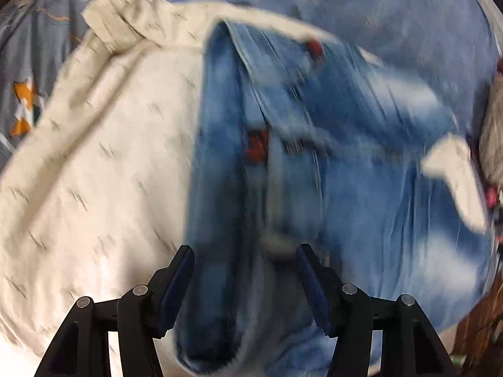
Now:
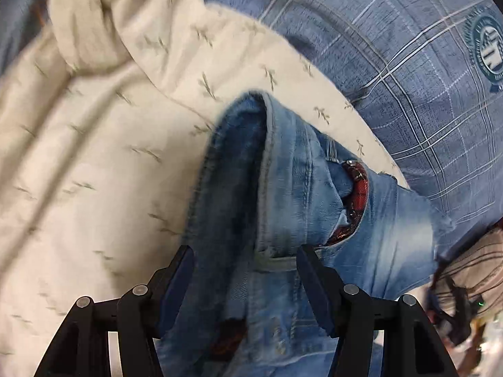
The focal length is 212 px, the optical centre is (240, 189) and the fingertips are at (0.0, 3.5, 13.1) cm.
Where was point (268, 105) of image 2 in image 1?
[228, 25]
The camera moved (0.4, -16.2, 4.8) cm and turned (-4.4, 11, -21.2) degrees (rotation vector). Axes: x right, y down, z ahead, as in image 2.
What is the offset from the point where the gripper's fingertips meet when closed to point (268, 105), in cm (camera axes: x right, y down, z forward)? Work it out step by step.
In image 1: (228, 25)
Lens distortion: too large to triangulate
Estimated depth: about 13.7 cm
Right of the camera: about 2.0 cm
Down from the camera: about -5.8 cm
Offset = (right, down, depth) - fingertips = (2.0, -5.8, 13.7) - (0.0, 3.5, 13.1) = (2.0, -9.3, 0.6) cm
Is that point where the fingertips would close? no
